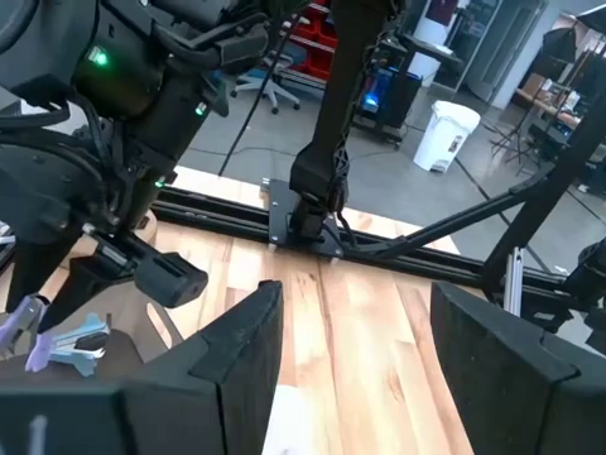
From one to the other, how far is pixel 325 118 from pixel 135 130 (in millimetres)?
328

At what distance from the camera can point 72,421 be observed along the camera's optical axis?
0.036 meters

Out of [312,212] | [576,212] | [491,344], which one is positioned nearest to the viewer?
[491,344]

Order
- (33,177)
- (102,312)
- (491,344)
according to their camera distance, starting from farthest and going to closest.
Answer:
(102,312), (33,177), (491,344)

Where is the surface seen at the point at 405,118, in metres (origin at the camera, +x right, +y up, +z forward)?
(1.066, 1.126, 4.174)

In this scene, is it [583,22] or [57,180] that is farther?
[583,22]

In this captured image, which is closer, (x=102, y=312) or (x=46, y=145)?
(x=46, y=145)

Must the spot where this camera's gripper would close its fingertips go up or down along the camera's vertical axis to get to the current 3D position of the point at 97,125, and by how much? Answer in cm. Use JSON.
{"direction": "up", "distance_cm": 8.1}

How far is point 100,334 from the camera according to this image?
1.367 ft

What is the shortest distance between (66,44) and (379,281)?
0.565 meters

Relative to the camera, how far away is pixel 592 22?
13.906 ft

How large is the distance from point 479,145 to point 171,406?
214.68 inches

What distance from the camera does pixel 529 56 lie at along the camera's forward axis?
500.0cm

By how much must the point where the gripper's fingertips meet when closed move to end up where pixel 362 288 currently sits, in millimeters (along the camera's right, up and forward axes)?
(81, -78, 542)

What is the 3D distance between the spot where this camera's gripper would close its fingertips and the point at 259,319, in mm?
36

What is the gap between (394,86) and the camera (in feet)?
13.011

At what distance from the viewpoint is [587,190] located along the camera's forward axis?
507.4cm

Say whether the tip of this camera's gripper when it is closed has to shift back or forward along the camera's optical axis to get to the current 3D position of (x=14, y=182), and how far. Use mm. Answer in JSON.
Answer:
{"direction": "forward", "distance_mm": 115}

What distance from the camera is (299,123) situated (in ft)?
12.441

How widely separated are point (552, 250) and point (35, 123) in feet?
11.939

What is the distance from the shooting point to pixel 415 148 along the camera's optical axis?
163.77 inches

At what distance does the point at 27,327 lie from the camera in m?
0.308

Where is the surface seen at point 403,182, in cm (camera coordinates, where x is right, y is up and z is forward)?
(84.4, 37.5, 338.9)

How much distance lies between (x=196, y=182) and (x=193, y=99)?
49.0 cm

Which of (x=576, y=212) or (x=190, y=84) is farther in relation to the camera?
(x=576, y=212)

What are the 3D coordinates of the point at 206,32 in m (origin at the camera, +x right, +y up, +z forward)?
(-0.060, 0.122, 0.259)

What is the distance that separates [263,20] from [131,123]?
0.368ft
